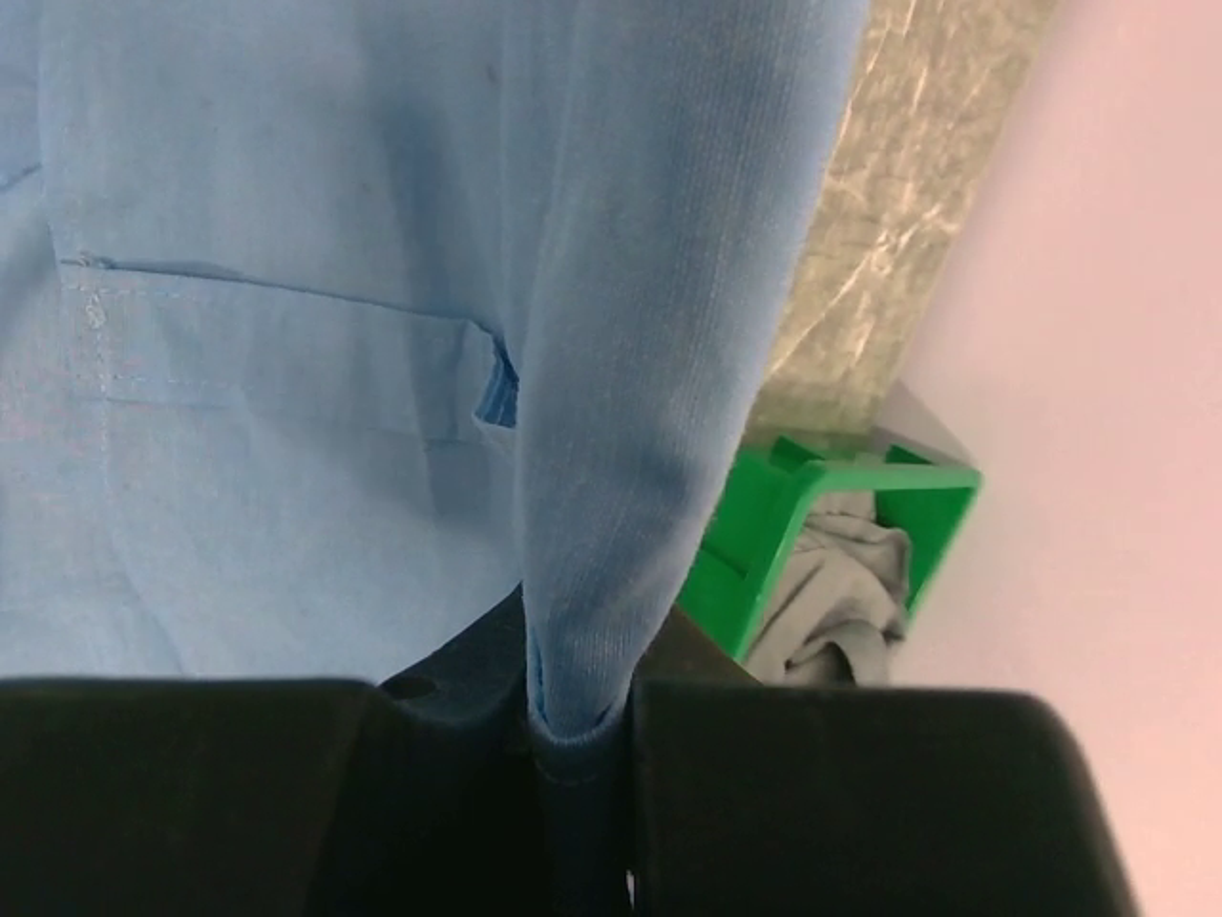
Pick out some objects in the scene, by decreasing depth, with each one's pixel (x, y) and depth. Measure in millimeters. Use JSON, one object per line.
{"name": "gray cloth", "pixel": [837, 608], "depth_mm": 467}
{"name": "green plastic bin", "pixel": [768, 495], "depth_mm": 352}

